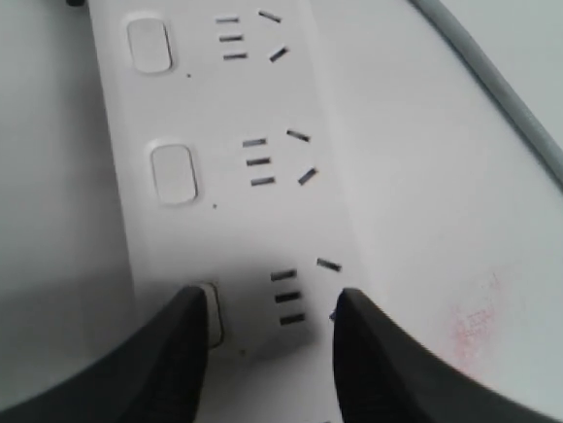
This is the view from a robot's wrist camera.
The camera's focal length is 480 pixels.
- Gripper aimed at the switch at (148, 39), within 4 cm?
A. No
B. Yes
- A
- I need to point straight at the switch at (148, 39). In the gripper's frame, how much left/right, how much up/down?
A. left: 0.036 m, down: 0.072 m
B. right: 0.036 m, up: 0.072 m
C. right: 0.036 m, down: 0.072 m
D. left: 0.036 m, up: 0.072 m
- D
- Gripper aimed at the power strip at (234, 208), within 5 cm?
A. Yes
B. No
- A
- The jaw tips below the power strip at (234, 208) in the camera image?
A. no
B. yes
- B
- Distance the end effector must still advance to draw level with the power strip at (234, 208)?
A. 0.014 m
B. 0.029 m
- B
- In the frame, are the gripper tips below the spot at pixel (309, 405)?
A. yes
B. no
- B
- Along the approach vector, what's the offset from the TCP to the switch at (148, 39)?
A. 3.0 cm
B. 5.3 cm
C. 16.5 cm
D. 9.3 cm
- B
